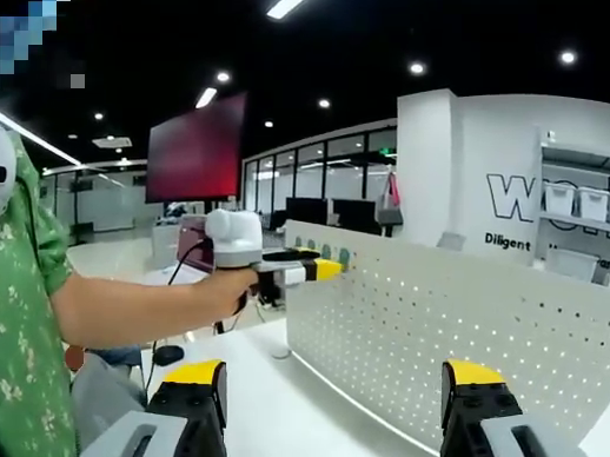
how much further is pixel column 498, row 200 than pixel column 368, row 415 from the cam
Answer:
Something like 61.8 in.
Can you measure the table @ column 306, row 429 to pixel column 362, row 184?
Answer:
About 160.5 in, straight-line.
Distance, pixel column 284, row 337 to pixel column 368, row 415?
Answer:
Approximately 15.1 in.
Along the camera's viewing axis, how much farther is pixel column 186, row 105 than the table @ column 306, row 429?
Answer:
Depth difference is 119.5 in.
